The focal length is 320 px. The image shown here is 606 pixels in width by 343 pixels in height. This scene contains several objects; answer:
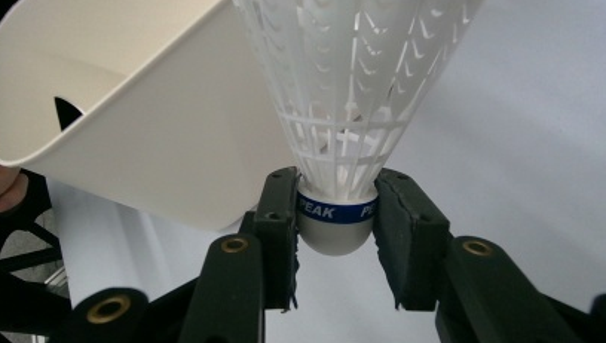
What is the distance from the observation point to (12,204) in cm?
28.7

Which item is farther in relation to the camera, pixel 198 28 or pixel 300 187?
pixel 198 28

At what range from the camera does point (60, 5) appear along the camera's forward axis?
237 mm

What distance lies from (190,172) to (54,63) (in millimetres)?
162

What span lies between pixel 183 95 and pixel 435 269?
0.419 ft

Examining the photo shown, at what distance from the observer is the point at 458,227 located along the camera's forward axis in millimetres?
197

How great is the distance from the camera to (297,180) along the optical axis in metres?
0.085

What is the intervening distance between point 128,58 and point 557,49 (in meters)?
0.337

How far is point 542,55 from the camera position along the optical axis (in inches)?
8.72

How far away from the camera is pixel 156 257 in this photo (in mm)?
279

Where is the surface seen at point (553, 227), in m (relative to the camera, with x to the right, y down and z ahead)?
(0.140, 0.032, 0.179)

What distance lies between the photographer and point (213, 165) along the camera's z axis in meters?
0.194

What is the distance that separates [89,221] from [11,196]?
0.222 ft

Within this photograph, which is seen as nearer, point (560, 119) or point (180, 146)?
point (180, 146)

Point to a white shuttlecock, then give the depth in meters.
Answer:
(339, 207), 0.077 meters

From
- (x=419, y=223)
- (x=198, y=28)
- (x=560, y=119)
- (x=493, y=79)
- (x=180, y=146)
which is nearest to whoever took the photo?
(x=419, y=223)

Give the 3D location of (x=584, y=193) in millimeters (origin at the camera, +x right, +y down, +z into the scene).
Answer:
(159, 13, 180)

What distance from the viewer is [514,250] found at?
0.182 m
